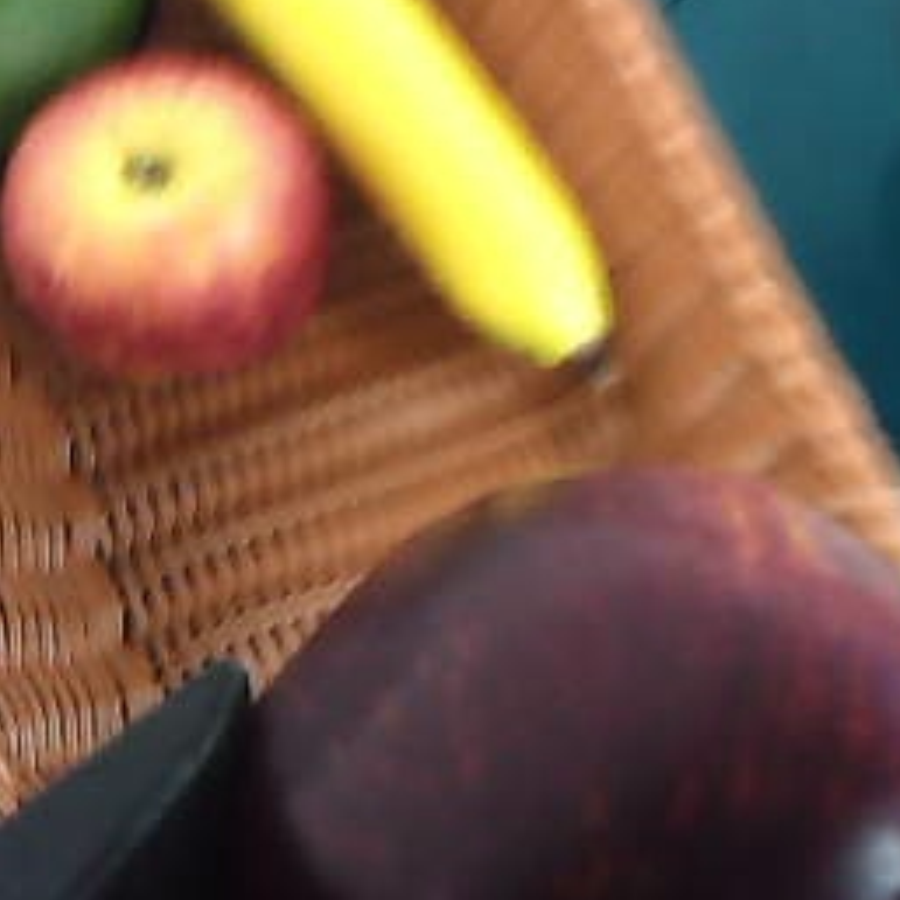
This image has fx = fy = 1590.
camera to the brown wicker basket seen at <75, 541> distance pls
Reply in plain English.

360mm or so.

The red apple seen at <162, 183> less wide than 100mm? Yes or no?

Yes.

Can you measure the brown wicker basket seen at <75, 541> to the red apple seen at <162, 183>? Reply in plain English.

It's about 89mm.

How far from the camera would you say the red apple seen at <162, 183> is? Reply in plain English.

328mm.

